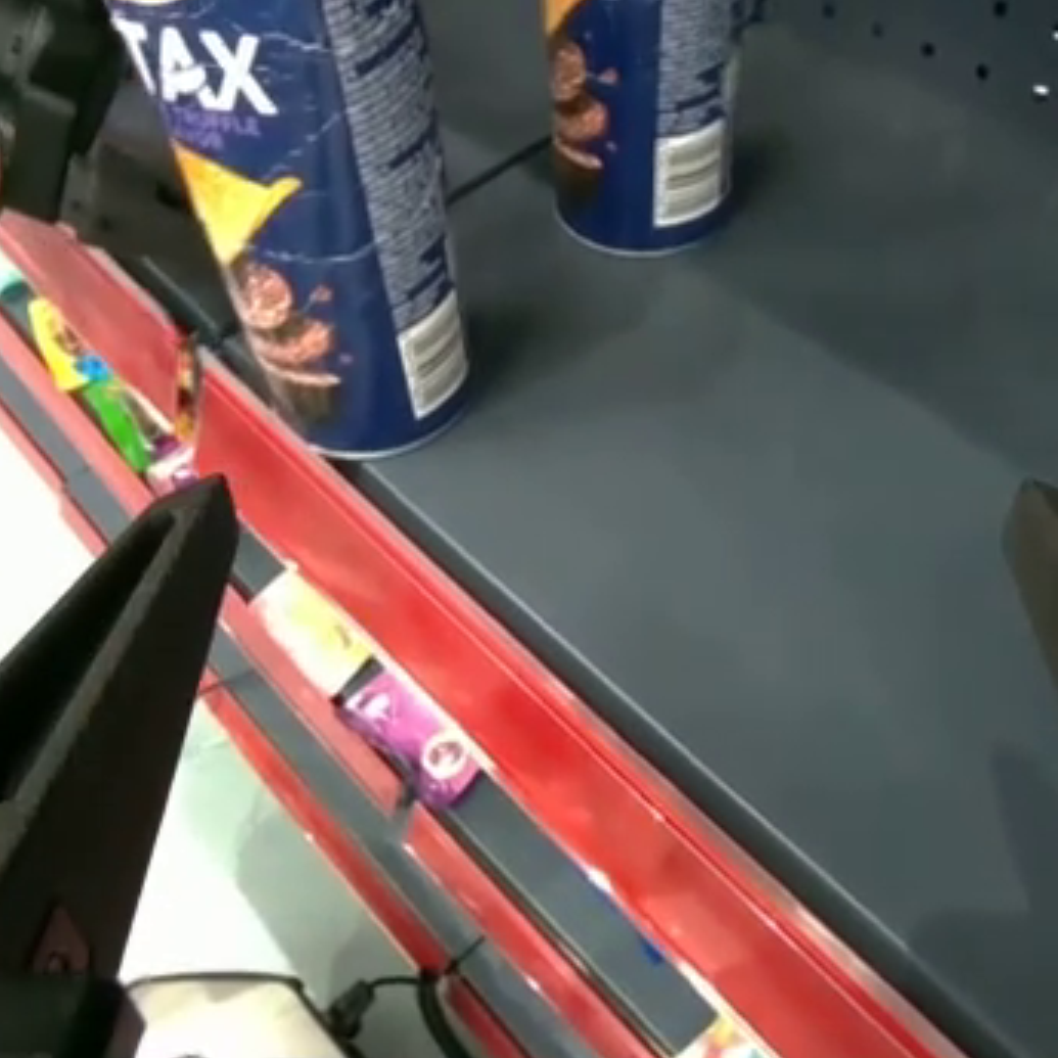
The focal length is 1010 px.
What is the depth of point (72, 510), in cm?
135.9
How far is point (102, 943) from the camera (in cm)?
8.7
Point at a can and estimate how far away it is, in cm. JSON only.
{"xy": [642, 44], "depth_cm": 28.4}
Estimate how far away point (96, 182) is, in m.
0.384
